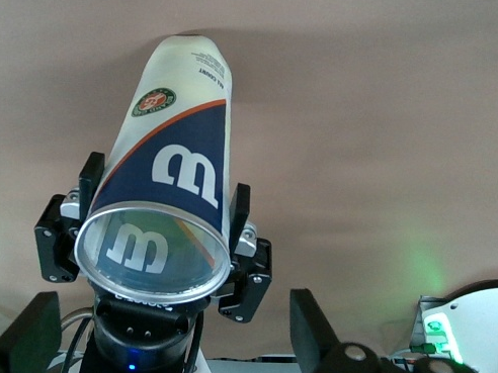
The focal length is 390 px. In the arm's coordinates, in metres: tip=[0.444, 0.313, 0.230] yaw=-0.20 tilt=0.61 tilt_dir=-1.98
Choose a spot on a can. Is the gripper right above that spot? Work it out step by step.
Can: pixel (179, 132)
Going straight down, the gripper lands at: (187, 235)
Error right in the image ~ -0.011 m
Error up in the image ~ 0.023 m
Image right, in the arm's axes = (cos(yaw), sin(yaw)) = (cos(-0.20), sin(-0.20)) = (0.980, -0.199)
Image up, in the arm's axes = (-sin(yaw), cos(yaw)) = (0.199, 0.980)
Move = error right * image right + error up * image up = -0.011 * (0.980, -0.199) + 0.023 * (0.199, 0.980) = (-0.006, 0.025) m
New position = tip + move = (0.444, 0.313) + (-0.006, 0.025) = (0.438, 0.338) m
Length of the move = sqrt((-0.006)**2 + 0.025**2) = 0.026 m
Lined up (within 0.02 m)? 0.026 >= 0.02, so no
